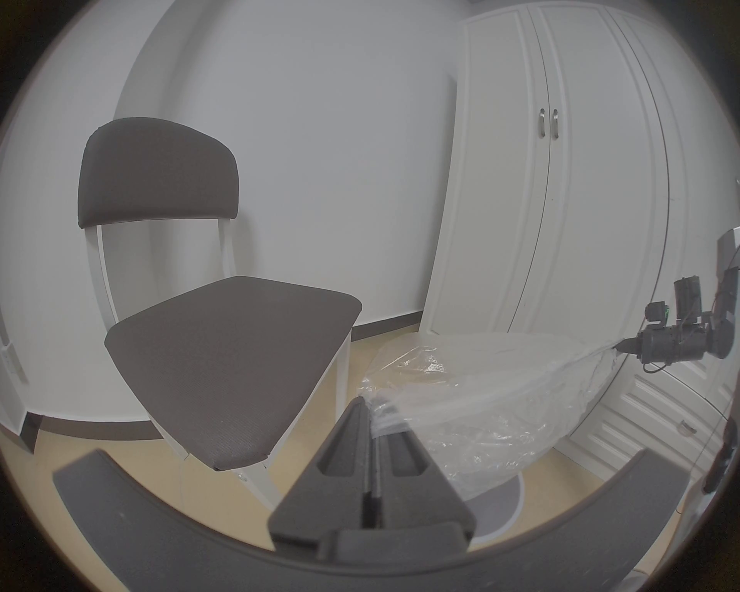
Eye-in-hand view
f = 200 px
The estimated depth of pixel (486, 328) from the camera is 68.8cm.
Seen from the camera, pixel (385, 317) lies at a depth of 110.6cm.
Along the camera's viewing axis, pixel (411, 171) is 84.4cm out.
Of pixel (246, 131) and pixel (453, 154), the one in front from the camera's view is pixel (246, 131).
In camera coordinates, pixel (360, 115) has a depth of 62.1cm.
